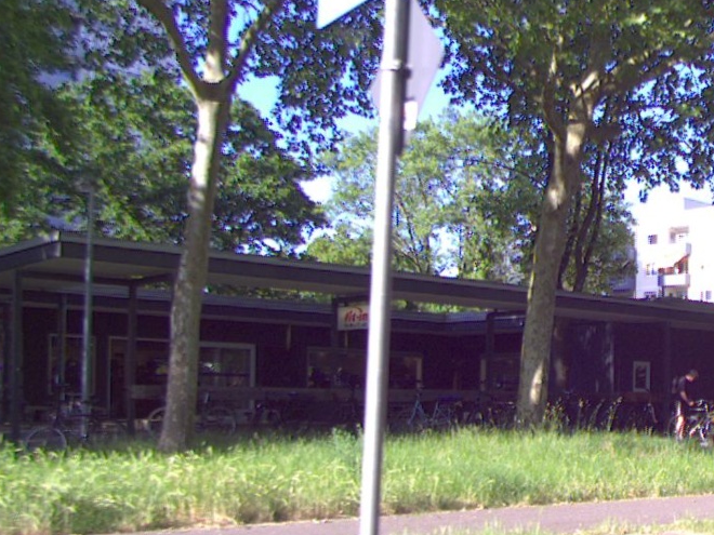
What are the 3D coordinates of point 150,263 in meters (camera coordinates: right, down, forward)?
(-3.69, -0.02, 21.53)

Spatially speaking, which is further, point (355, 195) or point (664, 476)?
point (355, 195)

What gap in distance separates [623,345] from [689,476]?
17396mm

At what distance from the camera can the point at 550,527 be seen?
8673 millimetres

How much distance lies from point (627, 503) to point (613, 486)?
3.84ft

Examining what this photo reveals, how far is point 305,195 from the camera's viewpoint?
5593 centimetres

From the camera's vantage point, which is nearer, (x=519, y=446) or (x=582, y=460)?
(x=582, y=460)

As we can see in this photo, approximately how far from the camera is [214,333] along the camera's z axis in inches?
1392

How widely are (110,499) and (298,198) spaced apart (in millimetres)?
44508

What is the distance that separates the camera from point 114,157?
167 feet

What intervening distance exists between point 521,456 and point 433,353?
2471cm

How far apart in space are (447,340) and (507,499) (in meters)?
28.3

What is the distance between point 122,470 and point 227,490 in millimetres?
933

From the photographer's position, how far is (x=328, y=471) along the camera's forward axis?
1089 cm

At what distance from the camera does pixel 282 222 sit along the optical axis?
2344 inches

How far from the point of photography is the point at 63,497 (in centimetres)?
1007

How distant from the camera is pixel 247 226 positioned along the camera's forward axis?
181 ft

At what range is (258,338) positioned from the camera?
3616 cm

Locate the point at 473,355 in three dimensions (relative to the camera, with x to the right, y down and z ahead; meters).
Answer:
(4.24, 3.03, 39.44)

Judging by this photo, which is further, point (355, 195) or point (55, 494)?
point (355, 195)

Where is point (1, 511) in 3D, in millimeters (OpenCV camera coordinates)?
(-2881, 1977, 9620)

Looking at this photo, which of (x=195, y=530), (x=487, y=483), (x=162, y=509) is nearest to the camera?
(x=195, y=530)

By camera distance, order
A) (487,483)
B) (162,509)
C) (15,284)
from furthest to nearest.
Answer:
(15,284) > (487,483) > (162,509)
